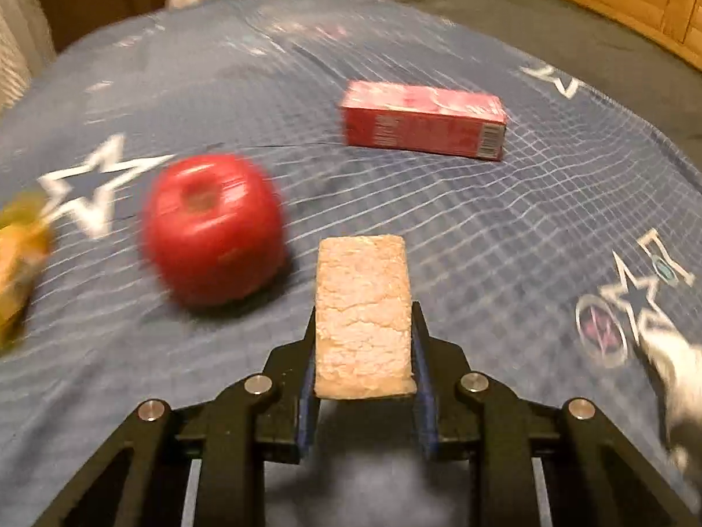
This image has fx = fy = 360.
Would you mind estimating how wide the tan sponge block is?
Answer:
1.0in.
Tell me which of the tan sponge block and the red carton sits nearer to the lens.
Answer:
The tan sponge block.
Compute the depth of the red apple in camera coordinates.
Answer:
5.3in.
